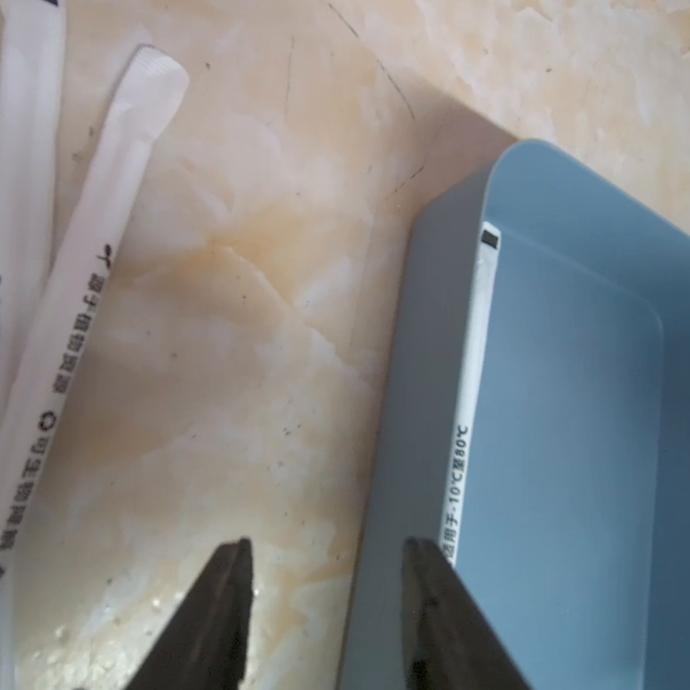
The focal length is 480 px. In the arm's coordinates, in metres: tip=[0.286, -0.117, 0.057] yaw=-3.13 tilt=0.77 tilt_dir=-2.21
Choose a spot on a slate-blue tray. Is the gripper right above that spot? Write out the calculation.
Slate-blue tray: pixel (609, 566)
Where the gripper would land: (238, 505)
Error right in the picture ≈ 0.171 m
Error up in the picture ≈ -0.047 m
Picture right, in the arm's axes = (cos(yaw), sin(yaw)) = (cos(-3.13), sin(-3.13)) = (-1.000, -0.012)
Picture up, in the arm's axes = (-sin(yaw), cos(yaw)) = (0.012, -1.000)
Move = error right × picture right + error up × picture up = 0.171 × (-1.000, -0.012) + (-0.047) × (0.012, -1.000) = (-0.172, 0.045) m
New position = tip + move = (0.286, -0.117) + (-0.172, 0.045) = (0.114, -0.072) m
Length of the move = √((-0.172)² + 0.045²) = 0.178 m
Lined up (within 0.02 m)? 0.178 ≥ 0.02, so no
